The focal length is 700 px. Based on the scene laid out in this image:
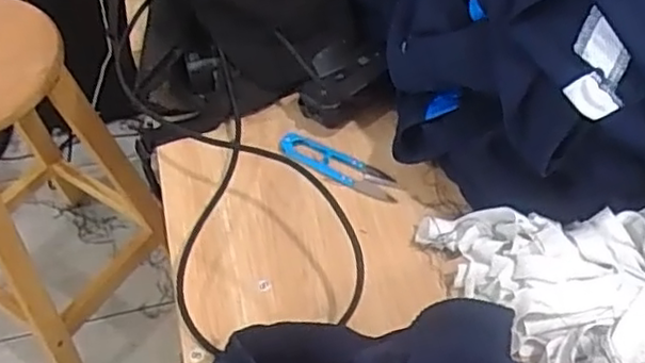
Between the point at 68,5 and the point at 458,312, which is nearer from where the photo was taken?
the point at 458,312

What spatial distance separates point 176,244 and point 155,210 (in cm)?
57.0

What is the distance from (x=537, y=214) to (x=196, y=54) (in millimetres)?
348

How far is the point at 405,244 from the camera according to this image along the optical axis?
0.59 metres

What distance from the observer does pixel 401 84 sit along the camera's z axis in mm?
605

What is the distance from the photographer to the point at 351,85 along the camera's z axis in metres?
0.64

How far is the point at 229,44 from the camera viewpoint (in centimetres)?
66.5

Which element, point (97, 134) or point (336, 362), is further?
point (97, 134)

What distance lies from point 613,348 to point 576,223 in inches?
4.19

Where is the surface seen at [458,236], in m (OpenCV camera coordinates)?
(0.112, 0.046, 0.572)

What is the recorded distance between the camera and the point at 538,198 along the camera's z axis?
556mm

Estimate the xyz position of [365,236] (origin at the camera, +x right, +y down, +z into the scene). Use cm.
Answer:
(3.6, 4.7, 59.7)

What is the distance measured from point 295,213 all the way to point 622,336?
28.4cm

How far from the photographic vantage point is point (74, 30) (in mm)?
1331

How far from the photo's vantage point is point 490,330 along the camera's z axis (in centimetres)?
45.1

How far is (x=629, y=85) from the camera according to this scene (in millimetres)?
436

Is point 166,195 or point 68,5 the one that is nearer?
point 166,195

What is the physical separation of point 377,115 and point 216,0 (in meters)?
0.18

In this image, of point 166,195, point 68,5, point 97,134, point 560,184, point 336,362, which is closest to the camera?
point 336,362

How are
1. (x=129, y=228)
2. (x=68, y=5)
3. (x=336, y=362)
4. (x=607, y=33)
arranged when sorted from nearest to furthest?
(x=607, y=33) < (x=336, y=362) < (x=68, y=5) < (x=129, y=228)

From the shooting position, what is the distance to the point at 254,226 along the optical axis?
0.60 m

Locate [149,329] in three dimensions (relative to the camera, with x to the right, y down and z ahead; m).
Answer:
(-0.334, 0.287, 1.375)

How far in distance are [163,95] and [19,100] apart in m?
0.33
